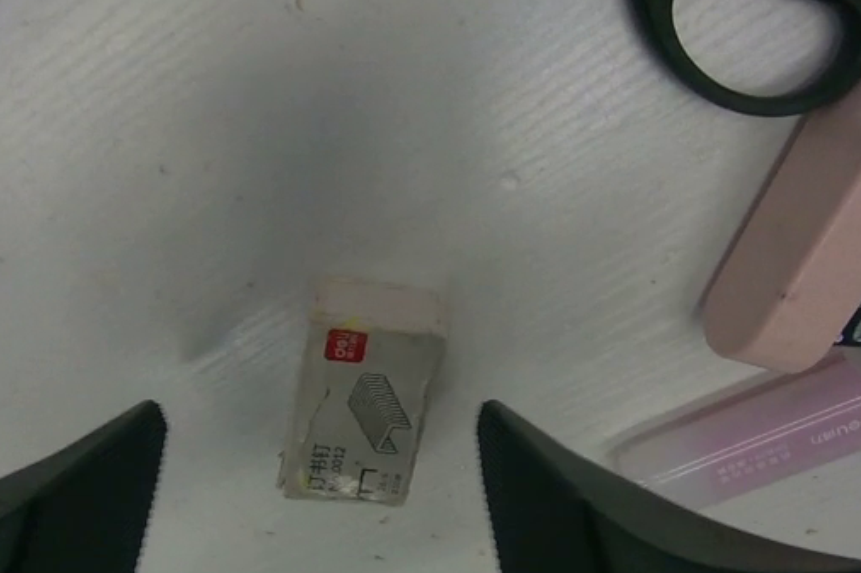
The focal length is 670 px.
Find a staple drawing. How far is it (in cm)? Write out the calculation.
Location: (364, 391)
Edge pixels: (359, 424), (398, 403)
Size in the image = sqrt((398 - 359)^2 + (424 - 403)^2) = 44 px
True size ≈ 1.0 cm
Distance = focal length * true size / size in the image = 670 * 1.0 / 44 = 15.2 cm
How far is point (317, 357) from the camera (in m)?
0.144
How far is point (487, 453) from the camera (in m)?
0.140
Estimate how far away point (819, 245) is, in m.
0.123
